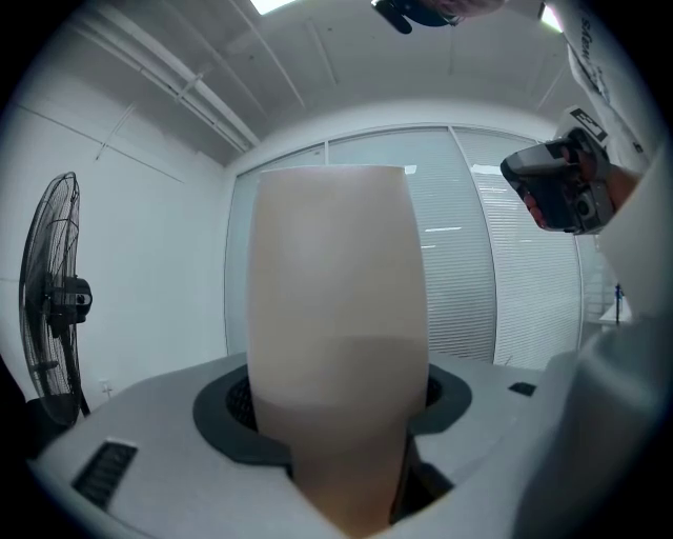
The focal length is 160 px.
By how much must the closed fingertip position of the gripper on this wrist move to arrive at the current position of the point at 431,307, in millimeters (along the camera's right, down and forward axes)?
(605, 206, 816)

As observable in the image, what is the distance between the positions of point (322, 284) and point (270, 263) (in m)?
0.025

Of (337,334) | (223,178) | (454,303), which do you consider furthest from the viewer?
(223,178)

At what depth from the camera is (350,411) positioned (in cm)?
6.2

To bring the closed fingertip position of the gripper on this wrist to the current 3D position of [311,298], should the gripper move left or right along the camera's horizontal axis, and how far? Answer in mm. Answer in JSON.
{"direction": "left", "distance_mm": 19}

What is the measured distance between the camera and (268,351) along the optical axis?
6.4 centimetres

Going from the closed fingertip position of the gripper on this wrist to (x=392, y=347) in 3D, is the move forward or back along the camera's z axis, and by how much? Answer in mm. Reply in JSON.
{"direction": "back", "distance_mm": 46}

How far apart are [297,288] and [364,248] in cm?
3.3

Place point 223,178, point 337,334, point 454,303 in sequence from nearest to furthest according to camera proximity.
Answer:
point 337,334 < point 454,303 < point 223,178

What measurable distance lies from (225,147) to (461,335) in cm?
331.5

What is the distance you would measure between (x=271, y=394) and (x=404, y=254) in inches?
3.61

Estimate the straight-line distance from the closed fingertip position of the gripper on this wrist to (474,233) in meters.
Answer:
1.271

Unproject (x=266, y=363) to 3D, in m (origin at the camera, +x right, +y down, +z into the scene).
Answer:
(-0.033, 0.044, 0.063)

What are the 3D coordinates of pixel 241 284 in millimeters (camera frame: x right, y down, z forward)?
(-915, 160, 1379)

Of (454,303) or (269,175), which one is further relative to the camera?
(454,303)

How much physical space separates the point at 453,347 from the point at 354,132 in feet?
6.290

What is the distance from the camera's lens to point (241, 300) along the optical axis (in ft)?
4.483

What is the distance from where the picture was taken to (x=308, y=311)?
6.5cm

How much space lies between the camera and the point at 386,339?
0.064m

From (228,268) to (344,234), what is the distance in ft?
5.806

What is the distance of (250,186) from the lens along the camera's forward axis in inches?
58.66

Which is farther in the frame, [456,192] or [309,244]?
[456,192]

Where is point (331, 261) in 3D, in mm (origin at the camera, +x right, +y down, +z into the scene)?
(-2, -3, 67)

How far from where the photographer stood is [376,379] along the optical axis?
6.3 cm

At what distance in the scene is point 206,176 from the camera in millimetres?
1416

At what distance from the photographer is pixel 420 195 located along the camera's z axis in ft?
3.352

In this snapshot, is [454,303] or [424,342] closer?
[424,342]
